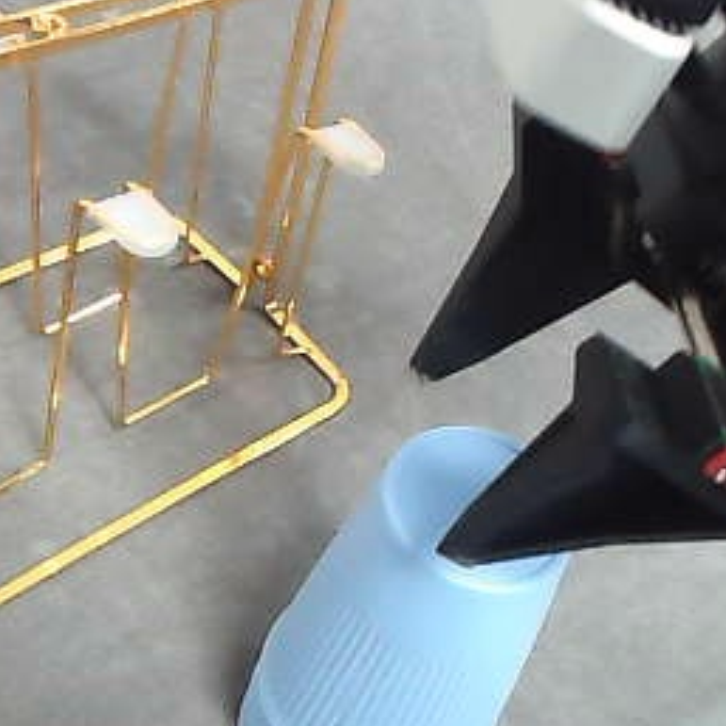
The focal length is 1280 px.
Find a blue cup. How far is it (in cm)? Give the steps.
Location: (394, 656)
Opposite edges: (312, 572), (504, 701)
Apparent size = sqrt((504 - 312)**2 + (701 - 572)**2) = 231 px
True size ~ 7.0 cm
Depth = focal length * true size / apparent size = 1280 * 7.0 / 231 = 38.8 cm
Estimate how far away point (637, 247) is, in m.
0.318
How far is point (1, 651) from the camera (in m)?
0.449
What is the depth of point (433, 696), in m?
0.376
